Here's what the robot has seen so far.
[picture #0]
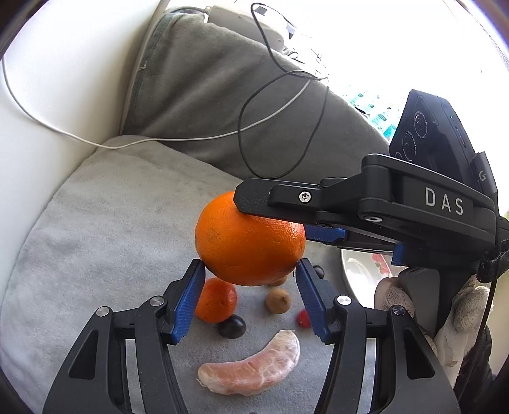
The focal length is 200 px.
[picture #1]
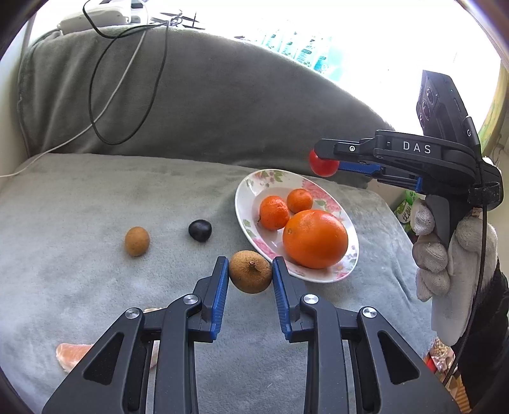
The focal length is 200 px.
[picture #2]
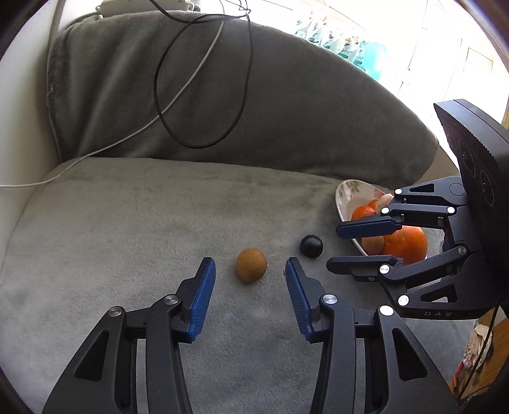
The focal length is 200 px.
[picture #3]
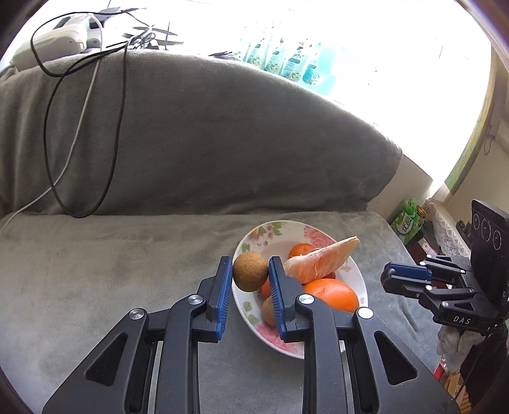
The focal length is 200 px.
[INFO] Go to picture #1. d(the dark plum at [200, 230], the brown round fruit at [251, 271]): 9.8 centimetres
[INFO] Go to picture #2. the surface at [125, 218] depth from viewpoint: 15.6 centimetres
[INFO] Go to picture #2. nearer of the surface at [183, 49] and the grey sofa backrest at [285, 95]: the surface at [183, 49]
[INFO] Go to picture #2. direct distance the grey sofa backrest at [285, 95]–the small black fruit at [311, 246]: 18.9 centimetres
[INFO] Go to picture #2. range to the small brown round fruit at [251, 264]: 14.7 centimetres
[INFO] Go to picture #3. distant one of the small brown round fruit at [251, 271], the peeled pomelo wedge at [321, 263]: the peeled pomelo wedge
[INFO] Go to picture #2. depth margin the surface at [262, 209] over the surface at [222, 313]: 8.4 centimetres
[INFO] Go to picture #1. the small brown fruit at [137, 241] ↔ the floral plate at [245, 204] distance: 12.5 centimetres
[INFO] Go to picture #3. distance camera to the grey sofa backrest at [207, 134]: 20.6 centimetres
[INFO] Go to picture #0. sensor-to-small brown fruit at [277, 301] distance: 17.8 centimetres
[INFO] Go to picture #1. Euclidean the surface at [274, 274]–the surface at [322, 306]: 4.2 centimetres
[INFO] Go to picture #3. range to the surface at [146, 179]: 21.6 centimetres
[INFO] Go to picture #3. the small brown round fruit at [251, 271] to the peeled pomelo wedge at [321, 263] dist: 10.1 centimetres
